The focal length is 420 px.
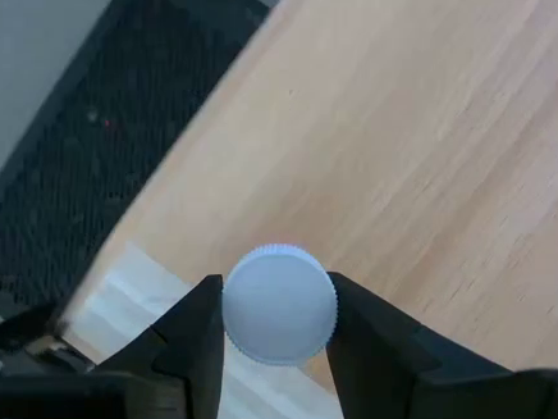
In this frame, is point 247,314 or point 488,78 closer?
point 247,314

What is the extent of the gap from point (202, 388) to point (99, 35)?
26.91 inches

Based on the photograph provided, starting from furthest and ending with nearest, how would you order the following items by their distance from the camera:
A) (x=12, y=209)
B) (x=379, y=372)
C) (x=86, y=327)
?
(x=12, y=209)
(x=86, y=327)
(x=379, y=372)

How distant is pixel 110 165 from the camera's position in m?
0.626

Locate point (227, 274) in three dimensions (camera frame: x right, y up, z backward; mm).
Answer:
(-21, -26, -164)

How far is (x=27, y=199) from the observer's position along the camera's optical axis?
62.1 cm

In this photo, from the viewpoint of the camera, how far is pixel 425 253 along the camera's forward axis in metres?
0.165

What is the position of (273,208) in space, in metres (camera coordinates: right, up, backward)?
(-0.003, 0.000, -0.165)

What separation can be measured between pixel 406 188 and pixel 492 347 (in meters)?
0.069

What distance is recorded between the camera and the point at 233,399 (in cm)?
16.4

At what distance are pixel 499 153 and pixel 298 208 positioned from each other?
0.254 feet

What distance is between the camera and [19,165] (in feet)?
2.042

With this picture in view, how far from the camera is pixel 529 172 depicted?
0.166m

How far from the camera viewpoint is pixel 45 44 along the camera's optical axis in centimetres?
109.9

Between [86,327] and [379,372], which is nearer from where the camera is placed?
[379,372]

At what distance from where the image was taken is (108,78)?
2.049 ft

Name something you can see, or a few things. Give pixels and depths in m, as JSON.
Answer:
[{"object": "white cap", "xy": [280, 305], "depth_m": 0.093}]

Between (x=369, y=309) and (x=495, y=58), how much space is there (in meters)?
0.128
